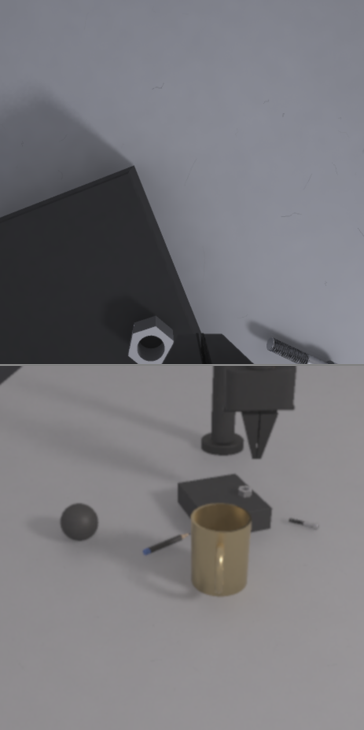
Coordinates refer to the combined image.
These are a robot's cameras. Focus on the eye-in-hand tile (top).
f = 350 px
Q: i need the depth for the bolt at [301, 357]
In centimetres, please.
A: Estimated at 21.2cm.
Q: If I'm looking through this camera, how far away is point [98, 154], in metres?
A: About 0.199m from the camera.
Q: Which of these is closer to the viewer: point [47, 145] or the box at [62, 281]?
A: I'd say the box at [62, 281].
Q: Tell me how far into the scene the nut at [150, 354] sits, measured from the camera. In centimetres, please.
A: It's 17.0cm away.
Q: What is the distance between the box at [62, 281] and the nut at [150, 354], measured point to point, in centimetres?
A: 5.5cm
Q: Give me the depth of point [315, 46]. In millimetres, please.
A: Its depth is about 200mm.
